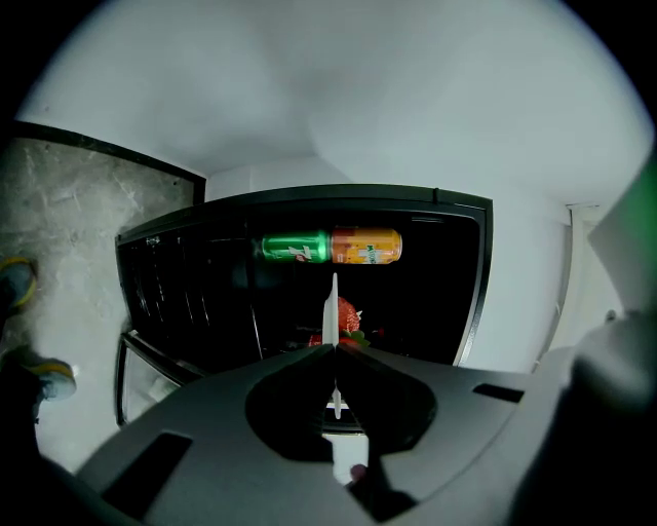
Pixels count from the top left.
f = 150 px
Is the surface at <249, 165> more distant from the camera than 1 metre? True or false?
false
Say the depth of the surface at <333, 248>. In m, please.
about 0.24 metres
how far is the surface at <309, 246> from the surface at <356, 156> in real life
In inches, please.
about 21 inches
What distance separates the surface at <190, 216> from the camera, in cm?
about 23 centimetres
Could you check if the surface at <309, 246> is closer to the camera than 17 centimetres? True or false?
false
